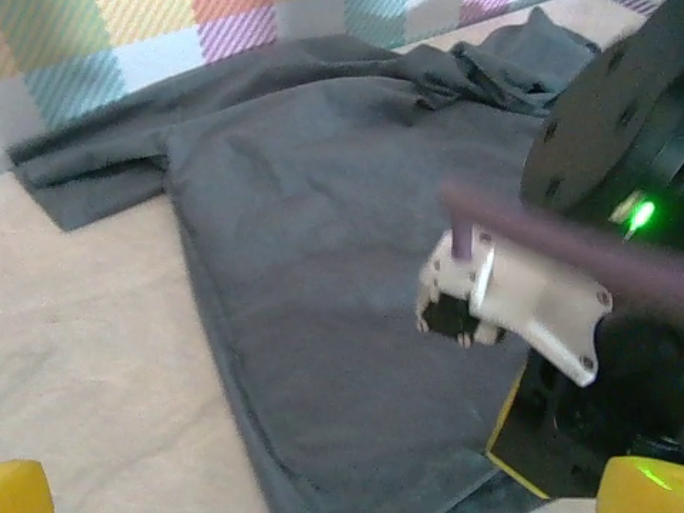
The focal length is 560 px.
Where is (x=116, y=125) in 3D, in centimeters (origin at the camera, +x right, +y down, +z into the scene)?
(-23.3, -13.5, 57.2)

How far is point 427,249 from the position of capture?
1.487 feet

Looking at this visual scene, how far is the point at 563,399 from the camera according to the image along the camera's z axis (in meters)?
0.211

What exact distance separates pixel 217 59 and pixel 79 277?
0.956ft

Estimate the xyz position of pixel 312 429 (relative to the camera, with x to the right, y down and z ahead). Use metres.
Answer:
(-0.019, 0.110, 0.354)

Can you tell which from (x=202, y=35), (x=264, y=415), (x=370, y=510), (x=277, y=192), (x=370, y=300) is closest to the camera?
(x=370, y=510)

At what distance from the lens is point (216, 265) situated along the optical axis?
0.447 metres

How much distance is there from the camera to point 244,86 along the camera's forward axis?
58.6 centimetres

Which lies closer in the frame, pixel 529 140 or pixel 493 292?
pixel 493 292

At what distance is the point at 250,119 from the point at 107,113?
0.154 metres

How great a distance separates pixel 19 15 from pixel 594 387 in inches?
20.92

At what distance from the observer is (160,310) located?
0.423 m

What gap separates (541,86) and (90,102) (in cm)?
45.1

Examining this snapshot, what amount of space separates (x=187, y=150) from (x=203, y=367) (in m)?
0.223

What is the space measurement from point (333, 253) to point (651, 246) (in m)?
0.324

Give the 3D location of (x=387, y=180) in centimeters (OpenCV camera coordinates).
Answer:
(4.1, -6.8, 51.3)

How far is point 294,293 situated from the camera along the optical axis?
1.406 ft

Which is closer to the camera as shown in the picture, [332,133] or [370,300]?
[370,300]

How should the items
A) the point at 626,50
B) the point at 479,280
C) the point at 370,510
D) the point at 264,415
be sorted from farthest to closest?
the point at 264,415, the point at 370,510, the point at 479,280, the point at 626,50

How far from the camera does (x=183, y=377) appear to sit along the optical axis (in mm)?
383

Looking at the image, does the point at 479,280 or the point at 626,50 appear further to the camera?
the point at 479,280

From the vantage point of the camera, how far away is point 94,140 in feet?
1.843

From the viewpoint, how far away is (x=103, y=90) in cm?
56.0
